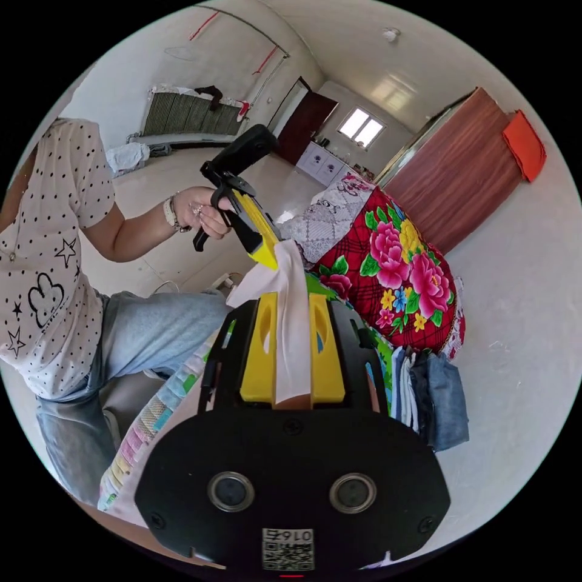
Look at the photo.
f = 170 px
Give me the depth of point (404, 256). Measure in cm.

76.7 centimetres

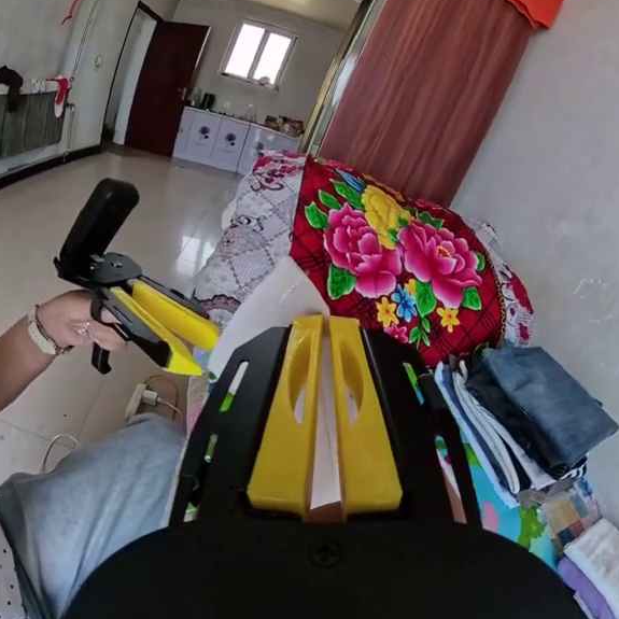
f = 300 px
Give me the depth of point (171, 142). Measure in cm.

504.0 centimetres

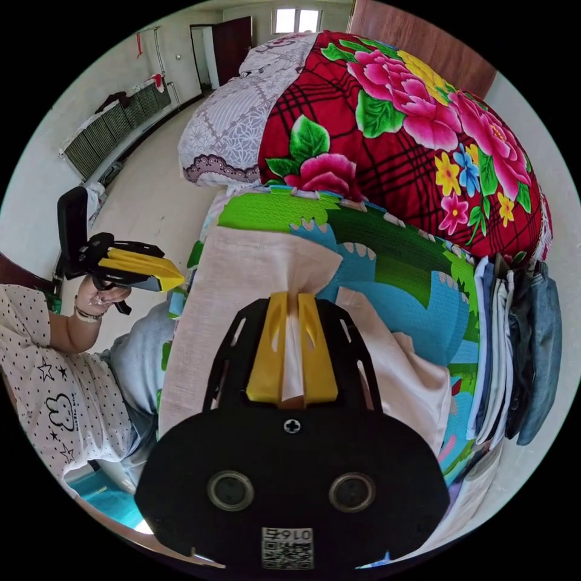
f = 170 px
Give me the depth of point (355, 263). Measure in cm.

28.3 centimetres

